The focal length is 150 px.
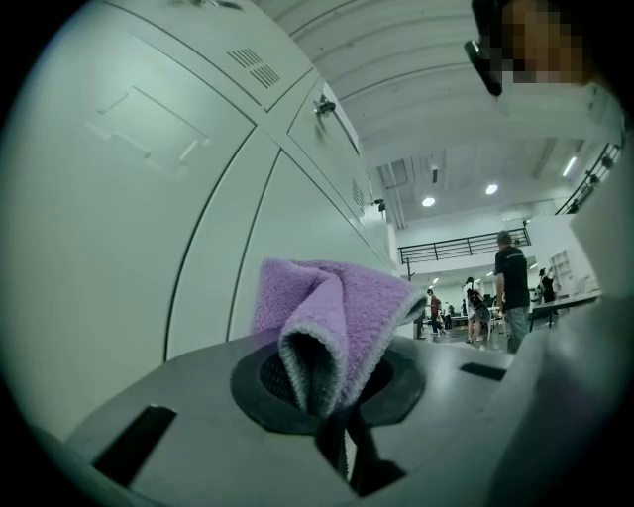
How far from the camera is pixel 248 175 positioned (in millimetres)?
90

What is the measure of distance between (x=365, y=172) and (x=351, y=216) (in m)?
0.278

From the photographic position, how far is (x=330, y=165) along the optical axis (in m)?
0.209

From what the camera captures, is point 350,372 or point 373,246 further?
point 373,246

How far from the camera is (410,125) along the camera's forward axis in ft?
3.392

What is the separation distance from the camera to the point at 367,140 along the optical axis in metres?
1.311

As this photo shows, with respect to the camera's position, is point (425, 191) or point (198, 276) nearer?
point (198, 276)

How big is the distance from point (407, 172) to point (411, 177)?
0.753ft

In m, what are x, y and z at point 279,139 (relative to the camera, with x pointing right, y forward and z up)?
(-0.038, 0.120, 0.109)

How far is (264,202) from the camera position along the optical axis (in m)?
0.100

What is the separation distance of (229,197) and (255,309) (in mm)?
78

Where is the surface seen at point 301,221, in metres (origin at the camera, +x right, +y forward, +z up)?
(-0.016, 0.133, 0.029)

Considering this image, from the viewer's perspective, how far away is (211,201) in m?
0.068

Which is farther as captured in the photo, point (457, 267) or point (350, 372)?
point (457, 267)

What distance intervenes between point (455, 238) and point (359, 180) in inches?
234.04

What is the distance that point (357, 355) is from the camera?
54mm

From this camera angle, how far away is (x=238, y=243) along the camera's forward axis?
8.0 centimetres
